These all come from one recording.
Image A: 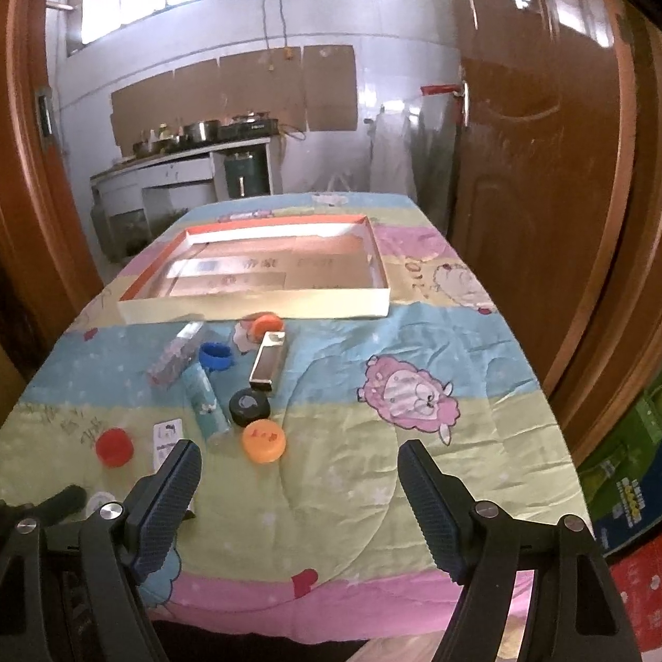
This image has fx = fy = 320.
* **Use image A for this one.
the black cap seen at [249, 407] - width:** 3.0 cm
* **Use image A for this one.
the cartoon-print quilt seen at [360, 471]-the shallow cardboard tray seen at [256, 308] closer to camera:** the cartoon-print quilt
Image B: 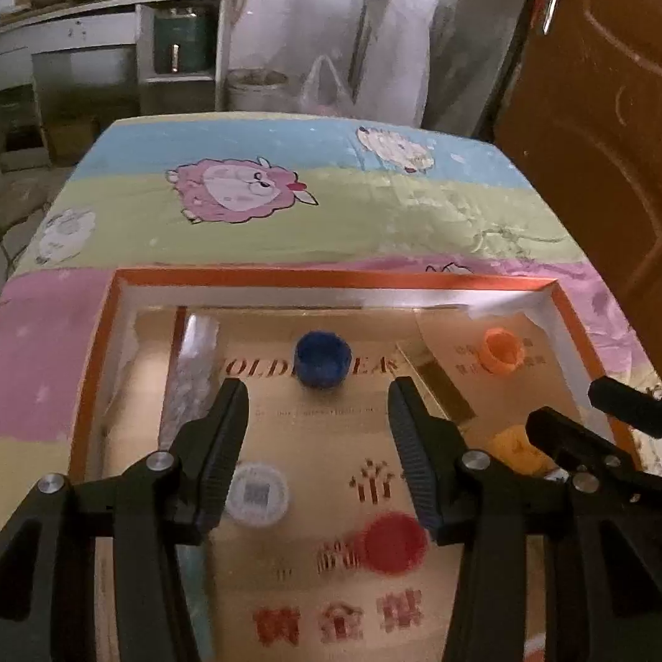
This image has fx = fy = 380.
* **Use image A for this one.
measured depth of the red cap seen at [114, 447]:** 21.0 cm
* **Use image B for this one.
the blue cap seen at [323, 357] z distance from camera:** 19.8 cm
